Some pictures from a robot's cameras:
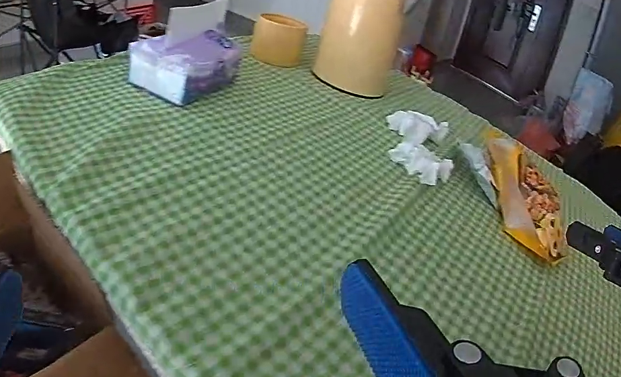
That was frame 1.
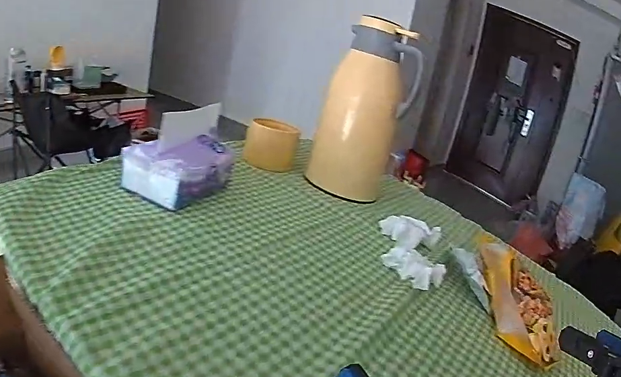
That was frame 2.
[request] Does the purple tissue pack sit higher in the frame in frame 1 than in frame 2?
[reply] yes
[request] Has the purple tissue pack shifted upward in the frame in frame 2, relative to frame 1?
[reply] no
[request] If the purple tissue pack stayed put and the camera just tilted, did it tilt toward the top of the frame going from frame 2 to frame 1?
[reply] no
